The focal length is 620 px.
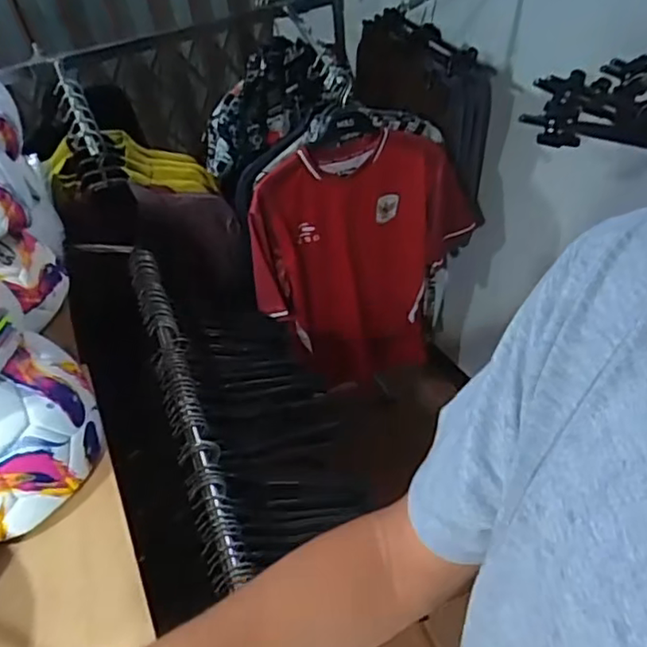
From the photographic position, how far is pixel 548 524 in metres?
0.287

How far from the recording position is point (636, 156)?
1.188m

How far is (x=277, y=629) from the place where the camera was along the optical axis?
1.229 ft

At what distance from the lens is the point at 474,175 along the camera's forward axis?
1402mm

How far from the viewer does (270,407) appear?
3.197 ft

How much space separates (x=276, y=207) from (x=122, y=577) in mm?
738

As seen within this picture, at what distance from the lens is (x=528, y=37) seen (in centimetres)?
114.2

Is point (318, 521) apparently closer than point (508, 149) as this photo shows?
Yes

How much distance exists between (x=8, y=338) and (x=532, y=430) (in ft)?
1.550

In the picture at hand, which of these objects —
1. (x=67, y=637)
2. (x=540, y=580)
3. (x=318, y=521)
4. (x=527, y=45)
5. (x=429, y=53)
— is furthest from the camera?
(x=429, y=53)

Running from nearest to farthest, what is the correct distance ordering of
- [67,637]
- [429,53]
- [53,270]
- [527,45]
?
[67,637], [53,270], [527,45], [429,53]

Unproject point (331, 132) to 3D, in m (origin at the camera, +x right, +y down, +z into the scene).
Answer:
(0.015, -0.343, 1.119)

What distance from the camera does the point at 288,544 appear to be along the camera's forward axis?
0.817 metres

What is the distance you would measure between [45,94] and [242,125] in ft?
1.345

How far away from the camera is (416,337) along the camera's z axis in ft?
4.890

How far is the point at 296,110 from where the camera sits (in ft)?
4.833

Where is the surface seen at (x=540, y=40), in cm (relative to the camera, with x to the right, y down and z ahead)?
(39.8, -52.1, 114.9)

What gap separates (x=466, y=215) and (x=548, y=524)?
1.198 metres

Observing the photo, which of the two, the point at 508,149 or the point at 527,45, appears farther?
the point at 508,149

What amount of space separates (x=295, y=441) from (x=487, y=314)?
93.1 cm

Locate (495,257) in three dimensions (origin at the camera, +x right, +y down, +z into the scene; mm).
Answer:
(441, -170, 1600)

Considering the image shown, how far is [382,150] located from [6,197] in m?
0.686

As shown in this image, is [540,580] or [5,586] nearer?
[540,580]
